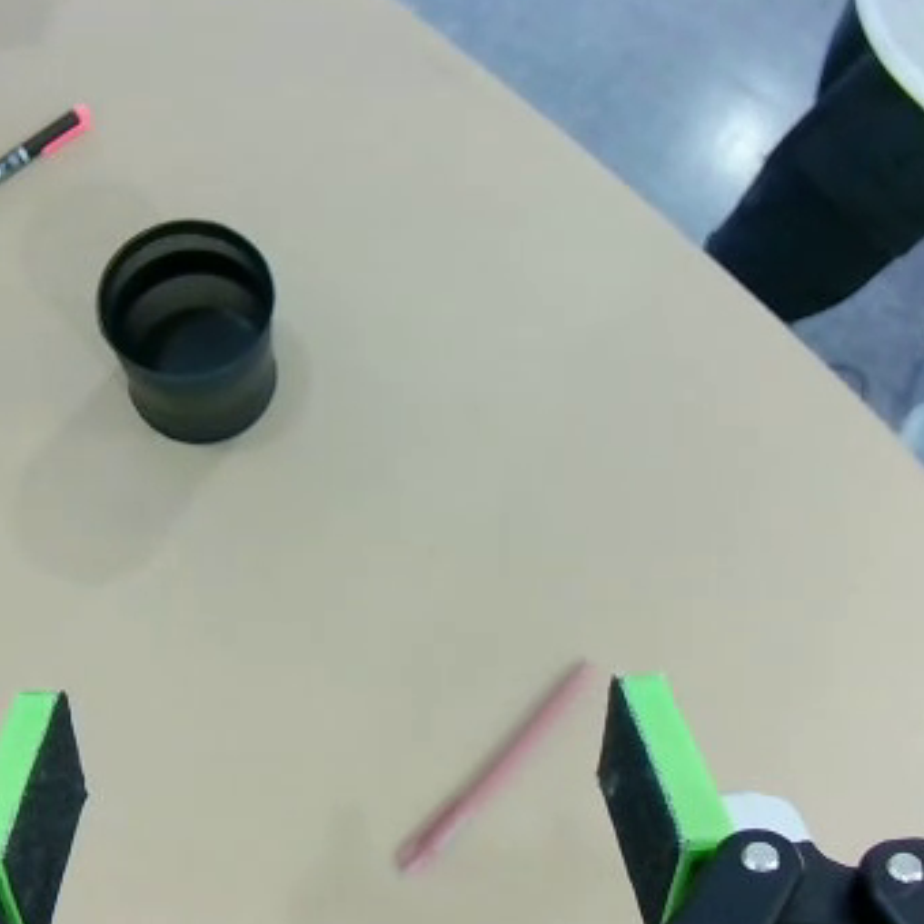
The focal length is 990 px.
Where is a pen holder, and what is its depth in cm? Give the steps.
Pixel: (189, 293)
Edge pixels: (184, 221), (191, 442)
Apparent size = sqrt((191 - 184)^2 + (442 - 221)^2) = 221 px
True size: about 11.5 cm
Distance from the camera = focal length * true size / apparent size = 990 * 11.5 / 221 = 51.5 cm
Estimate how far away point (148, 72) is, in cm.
60.8
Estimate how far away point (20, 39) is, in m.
0.61
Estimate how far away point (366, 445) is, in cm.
53.2
